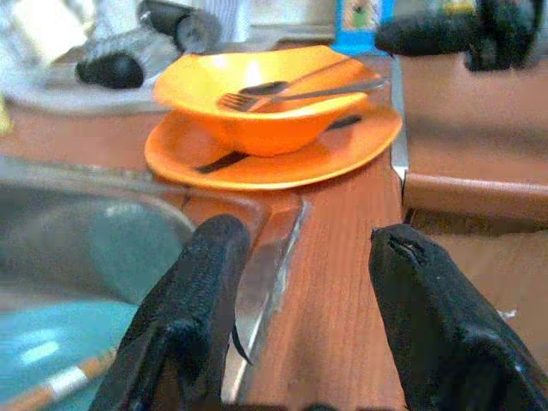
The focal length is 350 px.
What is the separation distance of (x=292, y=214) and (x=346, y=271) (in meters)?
0.06

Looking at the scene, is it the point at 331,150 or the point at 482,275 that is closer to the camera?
the point at 331,150

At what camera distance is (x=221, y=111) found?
0.22m

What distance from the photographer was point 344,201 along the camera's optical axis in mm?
248

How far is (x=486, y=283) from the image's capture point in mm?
371

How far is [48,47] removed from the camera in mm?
448

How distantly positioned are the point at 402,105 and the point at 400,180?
146mm

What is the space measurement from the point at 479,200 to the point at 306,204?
0.506 feet

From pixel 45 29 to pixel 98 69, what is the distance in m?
0.13

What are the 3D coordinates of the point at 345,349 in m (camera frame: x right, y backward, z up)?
(0.032, -0.162, -0.066)

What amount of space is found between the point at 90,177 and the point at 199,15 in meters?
0.36

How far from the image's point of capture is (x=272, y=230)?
0.727ft

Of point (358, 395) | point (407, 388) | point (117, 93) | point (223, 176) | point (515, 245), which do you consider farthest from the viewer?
point (117, 93)

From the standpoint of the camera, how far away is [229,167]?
0.918 feet

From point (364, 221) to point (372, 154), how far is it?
0.211 feet

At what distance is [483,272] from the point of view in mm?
362

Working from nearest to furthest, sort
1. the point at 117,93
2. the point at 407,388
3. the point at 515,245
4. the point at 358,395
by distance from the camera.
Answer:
the point at 407,388 < the point at 358,395 < the point at 515,245 < the point at 117,93

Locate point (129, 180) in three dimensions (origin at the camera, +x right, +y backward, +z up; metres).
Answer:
(-0.117, -0.274, 0.023)

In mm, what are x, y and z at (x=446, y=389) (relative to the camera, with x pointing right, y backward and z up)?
(31, -63, -33)

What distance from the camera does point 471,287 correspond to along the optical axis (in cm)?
6.8

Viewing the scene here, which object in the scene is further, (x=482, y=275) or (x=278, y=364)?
(x=482, y=275)

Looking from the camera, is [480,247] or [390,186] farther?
[480,247]

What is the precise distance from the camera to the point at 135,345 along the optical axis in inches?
2.29
